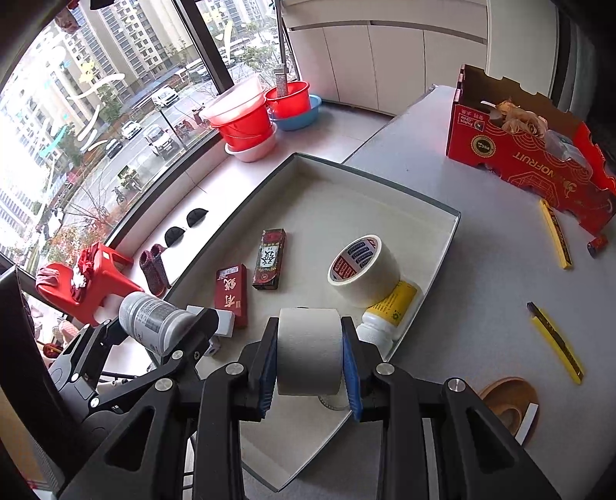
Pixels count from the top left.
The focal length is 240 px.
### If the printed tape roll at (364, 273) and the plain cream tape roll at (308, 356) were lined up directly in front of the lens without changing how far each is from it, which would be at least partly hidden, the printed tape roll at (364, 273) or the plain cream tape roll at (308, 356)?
The printed tape roll.

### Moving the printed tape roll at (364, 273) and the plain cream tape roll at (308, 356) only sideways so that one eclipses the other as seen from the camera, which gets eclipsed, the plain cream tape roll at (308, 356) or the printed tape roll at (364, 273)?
The printed tape roll.

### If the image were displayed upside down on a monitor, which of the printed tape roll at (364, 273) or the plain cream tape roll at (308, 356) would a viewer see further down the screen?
The printed tape roll.

